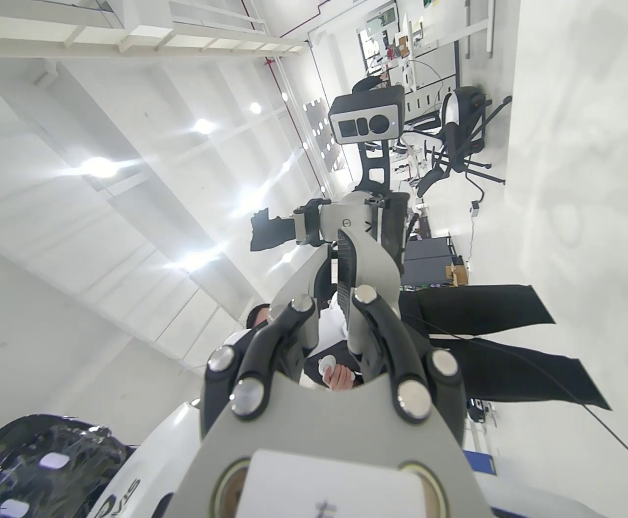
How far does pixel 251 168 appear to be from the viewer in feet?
15.329

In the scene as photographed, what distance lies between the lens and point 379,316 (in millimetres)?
78

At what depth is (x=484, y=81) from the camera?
2.039 metres

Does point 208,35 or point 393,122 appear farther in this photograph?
point 208,35

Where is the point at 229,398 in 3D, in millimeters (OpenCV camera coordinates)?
(-29, 45, 62)

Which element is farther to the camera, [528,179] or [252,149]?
[252,149]

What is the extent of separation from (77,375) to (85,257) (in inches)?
56.85

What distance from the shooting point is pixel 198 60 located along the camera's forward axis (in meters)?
3.967

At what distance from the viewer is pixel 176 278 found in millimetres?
3478

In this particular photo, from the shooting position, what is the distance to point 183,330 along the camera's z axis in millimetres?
3494

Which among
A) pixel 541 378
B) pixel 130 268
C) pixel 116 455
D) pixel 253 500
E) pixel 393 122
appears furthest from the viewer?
pixel 130 268

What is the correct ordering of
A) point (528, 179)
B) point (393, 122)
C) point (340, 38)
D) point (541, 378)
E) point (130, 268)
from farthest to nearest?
point (340, 38) > point (130, 268) > point (541, 378) > point (528, 179) > point (393, 122)

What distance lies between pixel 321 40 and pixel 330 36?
238 mm

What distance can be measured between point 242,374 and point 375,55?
6.504 m

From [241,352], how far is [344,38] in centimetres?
672.9

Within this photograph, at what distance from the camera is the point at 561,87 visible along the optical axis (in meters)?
0.194

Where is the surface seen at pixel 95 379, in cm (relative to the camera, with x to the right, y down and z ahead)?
(-301.1, 174.3, 277.2)

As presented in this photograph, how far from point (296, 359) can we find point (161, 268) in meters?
4.195

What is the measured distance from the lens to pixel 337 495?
0.044 meters

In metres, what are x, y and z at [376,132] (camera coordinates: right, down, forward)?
(0.039, -0.100, 0.198)

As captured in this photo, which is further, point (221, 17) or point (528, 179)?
point (221, 17)

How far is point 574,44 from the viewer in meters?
0.172

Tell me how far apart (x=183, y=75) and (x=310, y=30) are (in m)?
3.031
